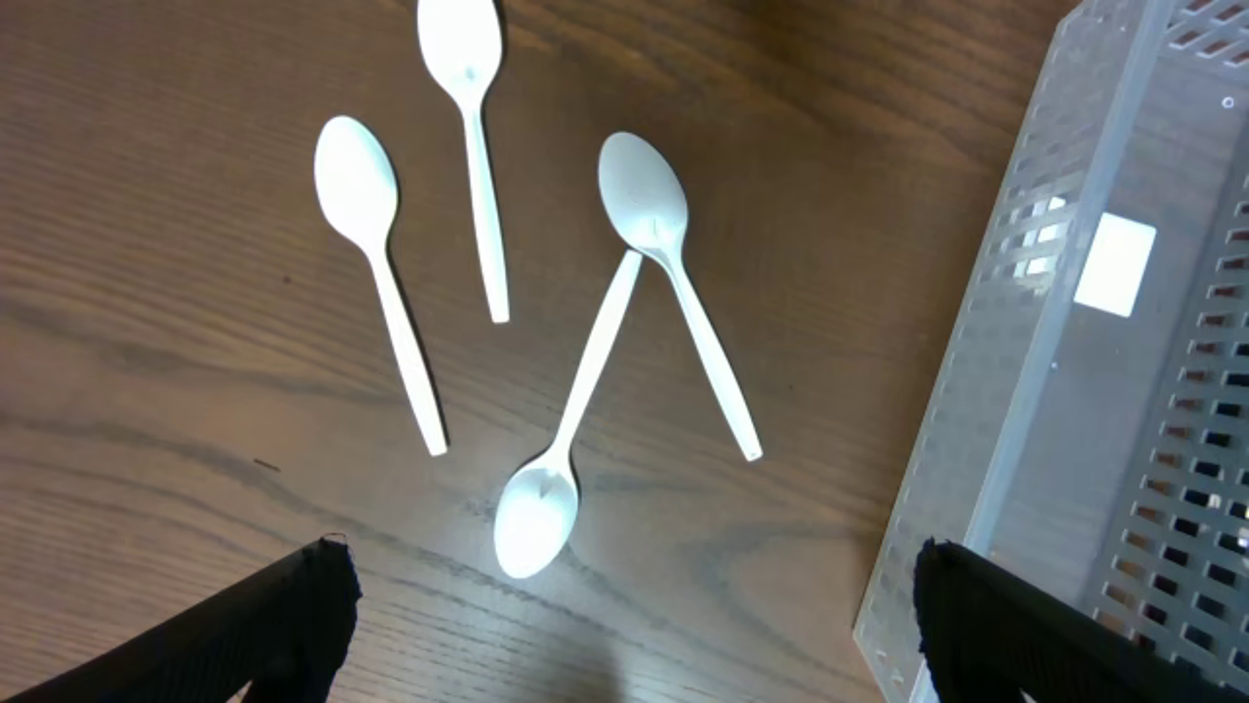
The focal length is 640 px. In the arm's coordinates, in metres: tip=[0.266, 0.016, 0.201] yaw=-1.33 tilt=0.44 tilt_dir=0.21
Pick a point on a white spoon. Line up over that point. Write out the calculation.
White spoon: pixel (358, 192)
Going straight down, the gripper lands at: (618, 416)
Gap right in the image ≈ -0.125 m
Gap up in the image ≈ 0.105 m
Image right, in the arm's axes = (cos(yaw), sin(yaw)) = (cos(-1.33), sin(-1.33)) = (0.238, -0.971)
Image up, in the arm's axes = (-sin(yaw), cos(yaw)) = (0.971, 0.238)
Move = gap right · image right + gap up · image up = -0.125 · (0.238, -0.971) + 0.105 · (0.971, 0.238) = (0.072, 0.146) m
Goal = tip + move = (0.266, 0.016) + (0.072, 0.146) = (0.338, 0.162) m
Distance to move = √(0.072² + 0.146²) = 0.163 m
Lined up before the move (within 0.02 m)? 0.163 ≥ 0.02, so no
